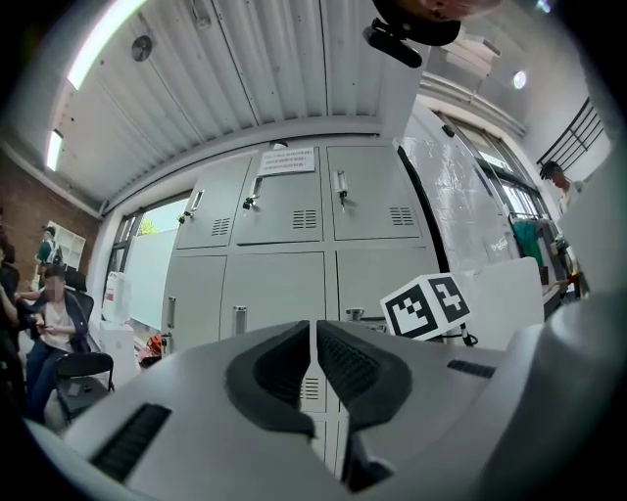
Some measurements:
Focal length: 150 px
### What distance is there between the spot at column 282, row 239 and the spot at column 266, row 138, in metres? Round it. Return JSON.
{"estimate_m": 1.40}

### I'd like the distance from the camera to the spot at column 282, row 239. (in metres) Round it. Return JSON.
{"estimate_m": 0.41}

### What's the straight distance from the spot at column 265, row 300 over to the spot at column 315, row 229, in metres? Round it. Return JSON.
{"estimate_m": 0.23}

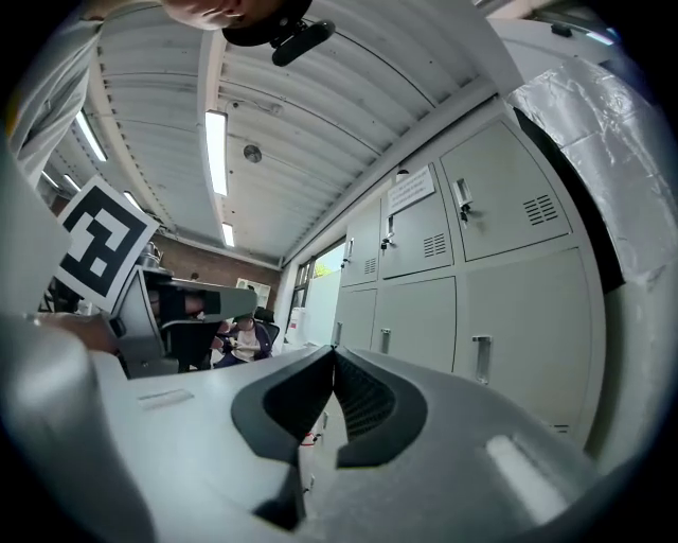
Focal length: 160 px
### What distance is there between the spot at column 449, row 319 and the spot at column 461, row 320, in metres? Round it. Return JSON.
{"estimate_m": 0.03}

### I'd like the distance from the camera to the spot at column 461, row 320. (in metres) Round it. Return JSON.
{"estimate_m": 0.30}

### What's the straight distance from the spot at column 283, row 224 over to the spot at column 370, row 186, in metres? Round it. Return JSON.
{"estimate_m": 1.98}

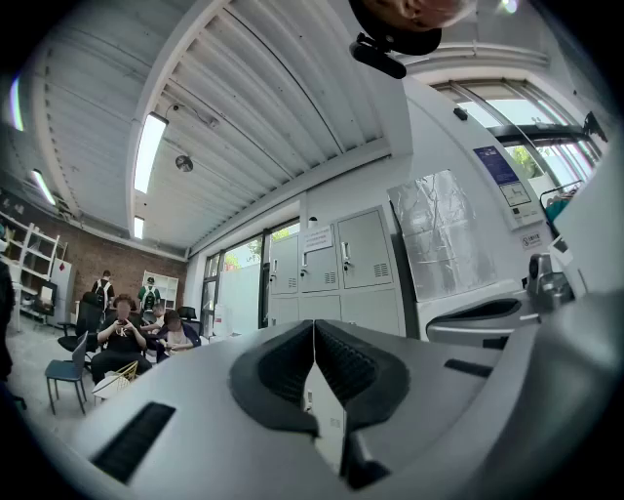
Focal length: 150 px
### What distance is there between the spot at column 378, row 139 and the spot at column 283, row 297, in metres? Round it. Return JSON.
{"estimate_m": 1.84}

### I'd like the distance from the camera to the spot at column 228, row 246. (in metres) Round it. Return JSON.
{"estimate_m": 3.11}

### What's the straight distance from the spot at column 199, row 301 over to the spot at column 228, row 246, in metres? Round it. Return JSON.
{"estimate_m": 1.75}

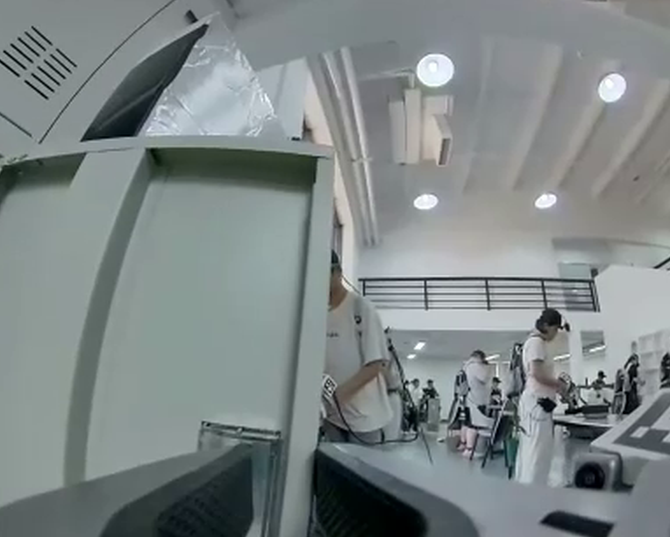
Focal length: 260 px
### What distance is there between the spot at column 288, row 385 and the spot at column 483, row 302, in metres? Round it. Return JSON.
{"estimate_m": 6.25}

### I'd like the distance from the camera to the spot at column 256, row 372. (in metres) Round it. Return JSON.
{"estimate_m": 0.11}

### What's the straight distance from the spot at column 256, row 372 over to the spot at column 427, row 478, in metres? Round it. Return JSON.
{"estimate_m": 0.08}

